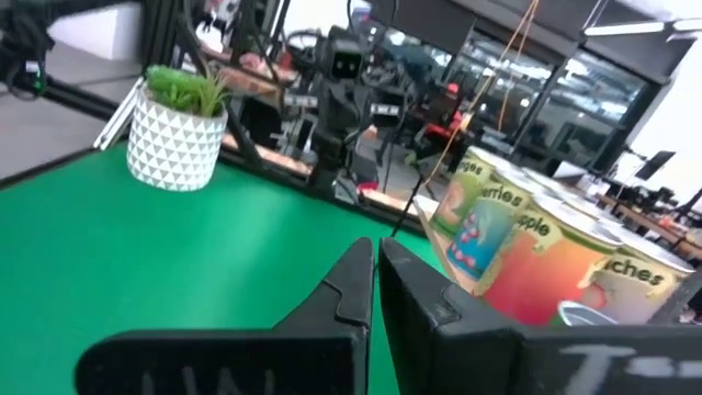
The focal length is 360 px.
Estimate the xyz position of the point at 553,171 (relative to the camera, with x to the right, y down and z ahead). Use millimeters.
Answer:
(2773, -328, 4830)

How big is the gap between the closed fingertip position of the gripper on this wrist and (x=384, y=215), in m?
0.69

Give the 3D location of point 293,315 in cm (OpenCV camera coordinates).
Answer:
(-1.0, 2.1, 6.3)

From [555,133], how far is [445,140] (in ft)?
4.73

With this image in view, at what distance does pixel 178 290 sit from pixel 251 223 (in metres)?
0.19

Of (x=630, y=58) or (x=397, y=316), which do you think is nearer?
(x=397, y=316)

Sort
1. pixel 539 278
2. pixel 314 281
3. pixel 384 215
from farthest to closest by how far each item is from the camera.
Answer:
pixel 384 215 → pixel 314 281 → pixel 539 278

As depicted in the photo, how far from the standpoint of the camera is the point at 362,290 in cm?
7.2

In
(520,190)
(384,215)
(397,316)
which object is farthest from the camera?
(384,215)

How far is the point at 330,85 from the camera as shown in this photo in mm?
496

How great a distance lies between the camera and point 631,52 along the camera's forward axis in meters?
4.32

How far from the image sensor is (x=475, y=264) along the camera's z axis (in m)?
0.34

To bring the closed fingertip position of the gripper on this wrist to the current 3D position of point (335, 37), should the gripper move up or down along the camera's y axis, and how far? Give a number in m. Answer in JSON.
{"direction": "up", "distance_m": 0.243}

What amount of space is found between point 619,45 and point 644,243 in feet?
17.73

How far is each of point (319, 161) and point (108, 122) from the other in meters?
0.41

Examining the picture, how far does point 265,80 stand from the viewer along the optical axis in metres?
1.93

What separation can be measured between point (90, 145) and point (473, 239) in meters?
0.60

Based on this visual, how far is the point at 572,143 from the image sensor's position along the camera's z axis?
471.1 cm

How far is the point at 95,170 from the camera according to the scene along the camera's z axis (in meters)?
0.52

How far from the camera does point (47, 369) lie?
0.26 metres

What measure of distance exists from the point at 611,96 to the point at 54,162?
559.7cm

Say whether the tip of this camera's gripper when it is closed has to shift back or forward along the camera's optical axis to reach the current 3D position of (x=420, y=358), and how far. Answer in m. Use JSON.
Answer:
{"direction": "back", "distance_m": 0.043}

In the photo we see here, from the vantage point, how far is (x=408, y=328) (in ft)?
0.24

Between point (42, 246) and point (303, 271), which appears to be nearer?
point (42, 246)

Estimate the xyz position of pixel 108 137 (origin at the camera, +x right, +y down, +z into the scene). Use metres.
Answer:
(-0.410, -0.099, 0.604)

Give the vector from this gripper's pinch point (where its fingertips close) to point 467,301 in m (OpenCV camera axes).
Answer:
(0.012, 0.002, -0.041)

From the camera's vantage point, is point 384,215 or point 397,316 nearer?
point 397,316
